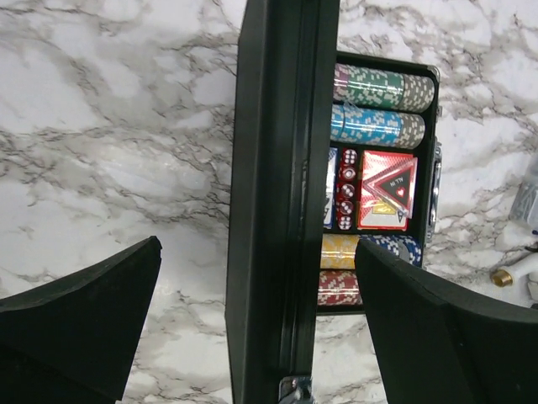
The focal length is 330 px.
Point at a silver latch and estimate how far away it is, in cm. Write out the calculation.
Pixel: (296, 387)
Opposite edges: (279, 390), (311, 390)
Apparent size = 311 - 279 = 32 px
Physical size ~ 1.5 cm
Depth = focal length * physical size / apparent size = 330 * 1.5 / 32 = 15.5 cm
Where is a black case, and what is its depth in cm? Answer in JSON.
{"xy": [288, 56], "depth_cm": 13.3}
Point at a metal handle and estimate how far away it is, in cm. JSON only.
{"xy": [438, 155], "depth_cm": 40.1}
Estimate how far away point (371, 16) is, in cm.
39.7
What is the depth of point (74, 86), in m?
0.34
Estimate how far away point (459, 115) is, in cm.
43.5
